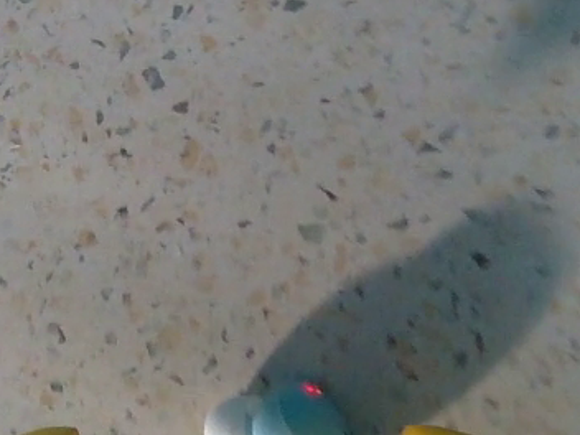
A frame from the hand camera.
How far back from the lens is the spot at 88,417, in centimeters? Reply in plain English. Roughly 12.1 cm from the viewpoint.
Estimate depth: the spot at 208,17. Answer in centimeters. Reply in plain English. About 11.5 cm from the camera.
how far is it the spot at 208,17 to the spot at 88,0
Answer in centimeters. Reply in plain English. They're about 2.4 cm apart.
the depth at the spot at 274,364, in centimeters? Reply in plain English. Approximately 11.4 cm.
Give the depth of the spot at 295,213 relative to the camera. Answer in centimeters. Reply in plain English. It's about 11.3 cm away.
